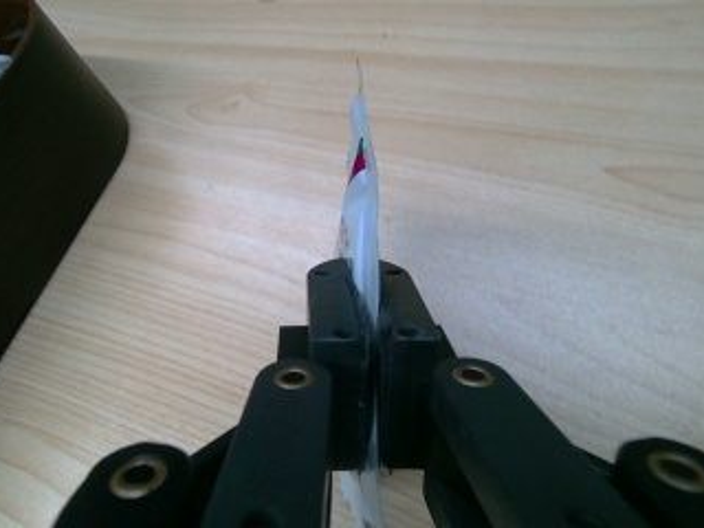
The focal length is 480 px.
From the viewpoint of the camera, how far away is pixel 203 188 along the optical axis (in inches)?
7.92

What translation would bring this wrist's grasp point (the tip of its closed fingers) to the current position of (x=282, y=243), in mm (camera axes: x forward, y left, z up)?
(69, 26, 14)

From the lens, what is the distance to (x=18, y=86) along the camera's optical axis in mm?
164

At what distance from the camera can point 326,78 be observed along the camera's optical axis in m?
0.216

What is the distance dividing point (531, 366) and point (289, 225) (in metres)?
0.097

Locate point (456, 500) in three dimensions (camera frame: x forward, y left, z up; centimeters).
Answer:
(6.9, -1.5, -3.3)

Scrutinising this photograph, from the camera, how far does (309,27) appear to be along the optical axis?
0.764 feet

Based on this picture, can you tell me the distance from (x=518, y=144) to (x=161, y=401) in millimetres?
158

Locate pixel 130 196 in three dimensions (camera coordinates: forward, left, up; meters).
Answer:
(0.207, 0.099, 0.030)

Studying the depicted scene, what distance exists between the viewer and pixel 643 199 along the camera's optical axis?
16.3 centimetres

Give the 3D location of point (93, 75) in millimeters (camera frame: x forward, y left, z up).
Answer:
(206, 117, 85)

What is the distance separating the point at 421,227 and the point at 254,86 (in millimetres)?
111

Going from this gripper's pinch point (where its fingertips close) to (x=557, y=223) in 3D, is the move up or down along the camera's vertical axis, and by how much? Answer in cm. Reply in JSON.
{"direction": "up", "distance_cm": 2.0}

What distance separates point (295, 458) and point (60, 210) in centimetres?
18.6

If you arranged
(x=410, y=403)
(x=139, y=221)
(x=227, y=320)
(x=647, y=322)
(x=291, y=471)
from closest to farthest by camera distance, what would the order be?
(x=291, y=471) < (x=410, y=403) < (x=647, y=322) < (x=227, y=320) < (x=139, y=221)

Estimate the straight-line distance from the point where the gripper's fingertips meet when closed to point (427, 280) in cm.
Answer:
5.7

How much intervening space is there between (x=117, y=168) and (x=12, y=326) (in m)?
0.083

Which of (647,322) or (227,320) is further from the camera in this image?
(227,320)

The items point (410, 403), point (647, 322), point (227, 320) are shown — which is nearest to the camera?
point (410, 403)

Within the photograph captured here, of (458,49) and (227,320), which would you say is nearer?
(227,320)

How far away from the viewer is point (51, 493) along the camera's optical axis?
15.4cm

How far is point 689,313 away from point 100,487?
157 mm

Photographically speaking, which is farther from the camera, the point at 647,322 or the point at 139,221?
the point at 139,221

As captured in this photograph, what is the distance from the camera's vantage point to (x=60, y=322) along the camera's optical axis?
0.185 m

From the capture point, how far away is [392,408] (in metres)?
0.077

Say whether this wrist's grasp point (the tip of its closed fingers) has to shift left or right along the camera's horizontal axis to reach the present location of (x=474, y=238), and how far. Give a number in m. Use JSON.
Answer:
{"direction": "right", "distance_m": 0.042}

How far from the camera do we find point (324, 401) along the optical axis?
64 millimetres
